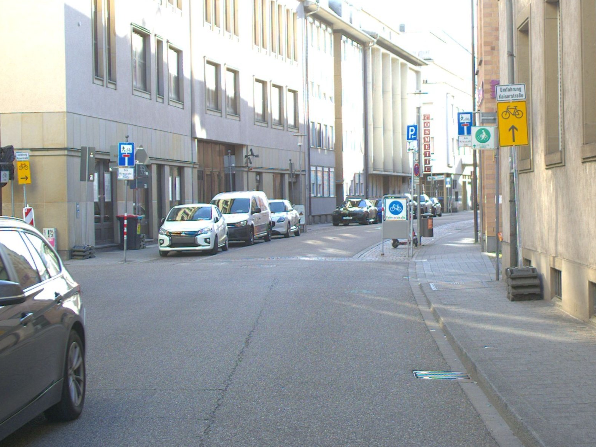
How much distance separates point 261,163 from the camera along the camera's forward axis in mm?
58645

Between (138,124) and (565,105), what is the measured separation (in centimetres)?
2509

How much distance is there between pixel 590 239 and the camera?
14.9 m

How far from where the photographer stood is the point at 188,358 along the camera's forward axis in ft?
42.3

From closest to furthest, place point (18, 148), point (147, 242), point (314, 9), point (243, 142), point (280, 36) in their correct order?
point (18, 148), point (147, 242), point (243, 142), point (280, 36), point (314, 9)

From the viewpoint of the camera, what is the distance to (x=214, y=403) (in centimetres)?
997

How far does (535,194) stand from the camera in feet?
65.3

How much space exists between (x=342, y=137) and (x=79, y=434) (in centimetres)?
6714

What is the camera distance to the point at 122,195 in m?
40.0

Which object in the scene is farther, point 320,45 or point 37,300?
point 320,45

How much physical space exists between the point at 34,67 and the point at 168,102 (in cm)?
992

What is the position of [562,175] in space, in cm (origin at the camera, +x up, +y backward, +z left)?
(64, -1756, -357)

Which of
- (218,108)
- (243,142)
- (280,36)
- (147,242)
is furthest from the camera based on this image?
(280,36)

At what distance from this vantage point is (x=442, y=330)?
51.7 ft

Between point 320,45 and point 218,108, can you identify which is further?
point 320,45

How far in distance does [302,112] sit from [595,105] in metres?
52.8

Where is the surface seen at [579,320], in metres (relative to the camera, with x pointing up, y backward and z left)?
(-1.15, -15.56, -3.37)

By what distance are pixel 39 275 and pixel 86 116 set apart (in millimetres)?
27929

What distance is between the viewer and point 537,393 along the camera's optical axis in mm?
9918

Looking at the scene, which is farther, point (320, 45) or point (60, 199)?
point (320, 45)

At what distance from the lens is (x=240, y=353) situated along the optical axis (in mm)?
13182

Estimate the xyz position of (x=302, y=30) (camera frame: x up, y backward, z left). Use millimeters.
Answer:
(9836, -66792, -221)

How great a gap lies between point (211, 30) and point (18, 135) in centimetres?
1717
